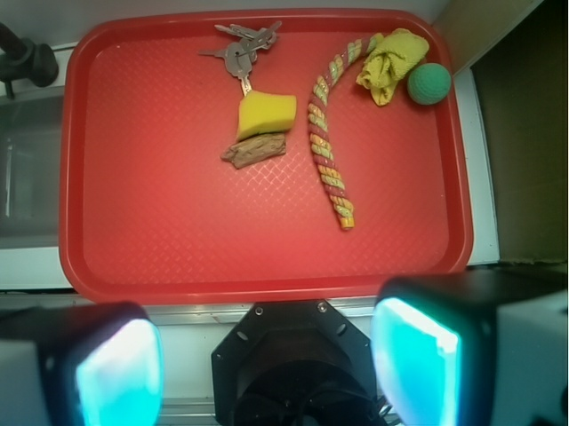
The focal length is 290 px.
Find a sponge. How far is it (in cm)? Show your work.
Location: (264, 113)
Opposite edges: (238, 114), (295, 119)
Apparent size = sqrt((295 - 238)**2 + (119 - 114)**2) = 57 px
Real size ~ 5.5 cm
Depth = focal length * real size / apparent size = 290 * 5.5 / 57 = 28.0 cm
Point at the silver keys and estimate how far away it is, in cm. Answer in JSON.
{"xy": [242, 50], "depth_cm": 31.0}
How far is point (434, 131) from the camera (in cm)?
31.6
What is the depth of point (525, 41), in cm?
24.2
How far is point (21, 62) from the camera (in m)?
0.288
